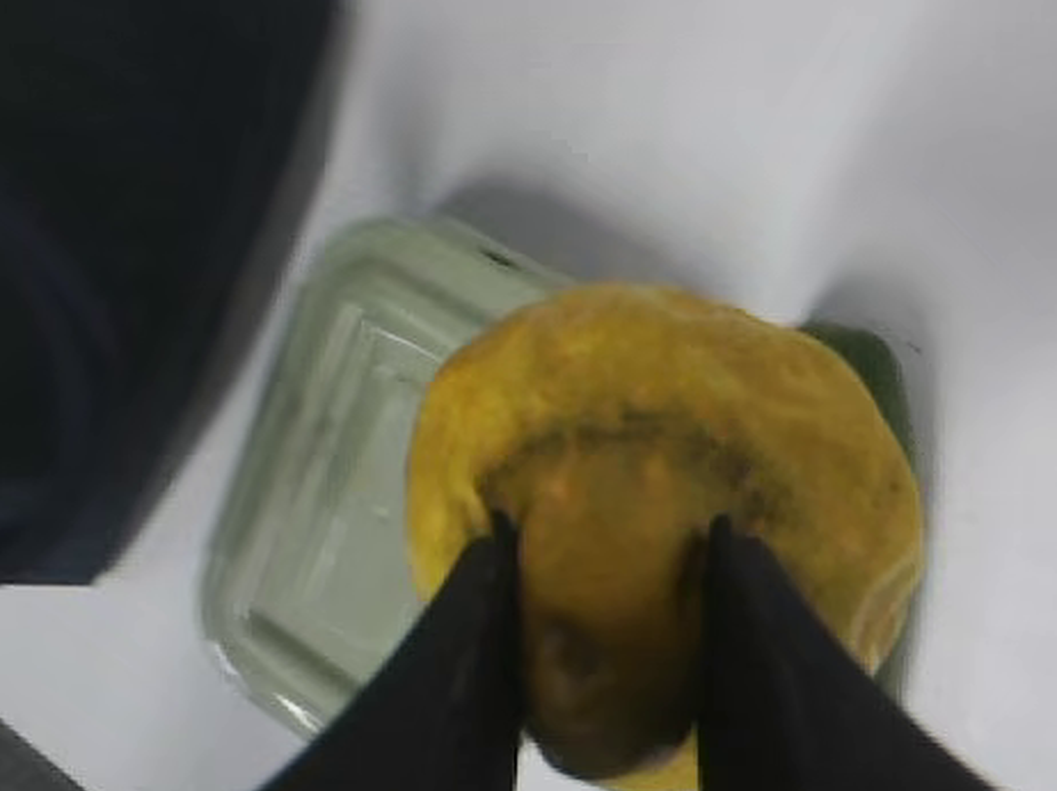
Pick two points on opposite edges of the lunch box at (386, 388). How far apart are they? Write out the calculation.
Real size ≈ 14.4 cm
Endpoints: (246, 692), (462, 225)
Size in the image = √((462 - 246)² + (692 - 225)²) = 515 px
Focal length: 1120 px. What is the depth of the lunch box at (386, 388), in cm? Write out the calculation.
Distance = focal length · real size / size in the image = 1120 · 14.4 / 515 = 31.3 cm
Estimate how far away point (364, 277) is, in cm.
29.6
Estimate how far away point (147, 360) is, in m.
0.328
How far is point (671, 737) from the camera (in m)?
0.109
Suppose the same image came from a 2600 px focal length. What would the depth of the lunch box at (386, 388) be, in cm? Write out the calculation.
Distance = focal length · real size / size in the image = 2600 · 14.4 / 515 = 72.7 cm
